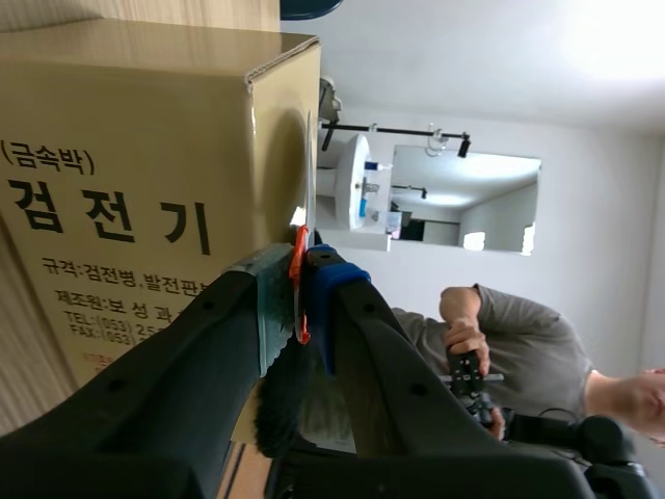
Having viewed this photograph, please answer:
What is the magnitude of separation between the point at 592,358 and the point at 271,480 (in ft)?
7.25

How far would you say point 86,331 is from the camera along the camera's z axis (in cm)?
17.1

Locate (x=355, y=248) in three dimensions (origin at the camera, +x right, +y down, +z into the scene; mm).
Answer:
(95, 11, 2281)

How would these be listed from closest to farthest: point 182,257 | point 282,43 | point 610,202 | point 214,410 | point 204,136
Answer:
1. point 214,410
2. point 204,136
3. point 182,257
4. point 282,43
5. point 610,202

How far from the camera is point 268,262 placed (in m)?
0.11

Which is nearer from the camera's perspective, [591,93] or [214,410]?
[214,410]

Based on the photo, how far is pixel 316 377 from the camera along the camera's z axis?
41.36 inches

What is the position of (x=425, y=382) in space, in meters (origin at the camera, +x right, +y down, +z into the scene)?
(0.015, 0.023, 0.068)

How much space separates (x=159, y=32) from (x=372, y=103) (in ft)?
7.49

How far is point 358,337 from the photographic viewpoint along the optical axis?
81mm

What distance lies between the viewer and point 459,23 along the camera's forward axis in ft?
4.94

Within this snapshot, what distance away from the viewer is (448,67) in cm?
182.7

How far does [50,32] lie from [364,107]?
237.4 cm

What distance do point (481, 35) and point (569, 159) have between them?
1074 mm

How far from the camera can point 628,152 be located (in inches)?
87.49

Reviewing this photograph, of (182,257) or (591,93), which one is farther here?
(591,93)

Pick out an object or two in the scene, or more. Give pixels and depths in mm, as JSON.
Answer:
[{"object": "person", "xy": [520, 344], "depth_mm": 958}, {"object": "box", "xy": [136, 187], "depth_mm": 128}]

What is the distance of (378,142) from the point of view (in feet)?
8.08
